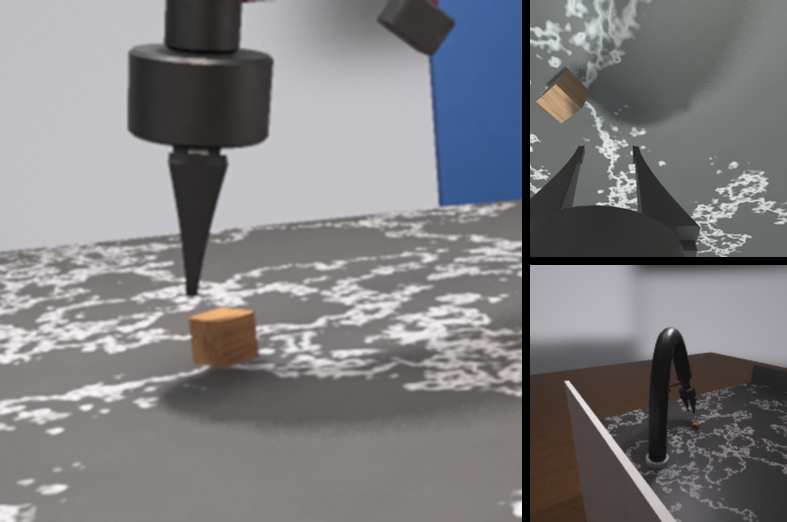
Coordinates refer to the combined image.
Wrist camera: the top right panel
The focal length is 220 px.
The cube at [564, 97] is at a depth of 186 millimeters.
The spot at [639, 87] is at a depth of 214 millimeters.
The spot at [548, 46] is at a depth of 188 millimeters.
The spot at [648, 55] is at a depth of 194 millimeters.
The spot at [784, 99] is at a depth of 221 millimeters.
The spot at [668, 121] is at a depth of 240 millimeters.
